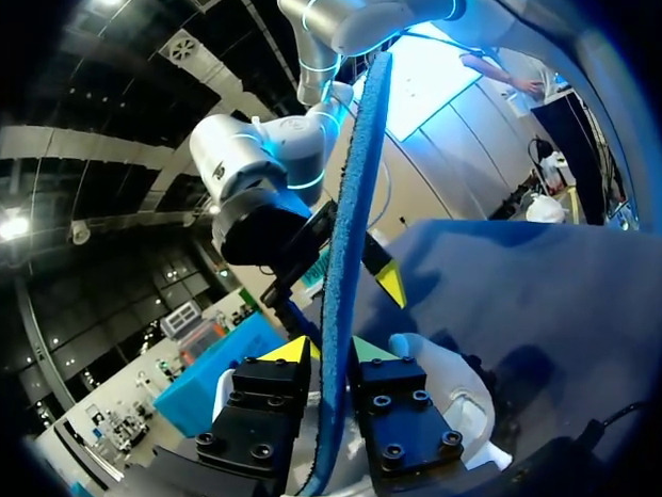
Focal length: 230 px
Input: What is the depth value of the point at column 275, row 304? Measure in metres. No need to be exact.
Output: 0.22
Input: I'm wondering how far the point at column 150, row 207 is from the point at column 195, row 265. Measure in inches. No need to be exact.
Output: 108
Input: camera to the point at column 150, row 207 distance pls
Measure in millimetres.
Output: 5108
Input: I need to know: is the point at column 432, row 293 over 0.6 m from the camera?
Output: no
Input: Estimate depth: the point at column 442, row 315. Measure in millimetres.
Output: 275
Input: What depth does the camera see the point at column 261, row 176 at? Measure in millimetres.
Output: 240
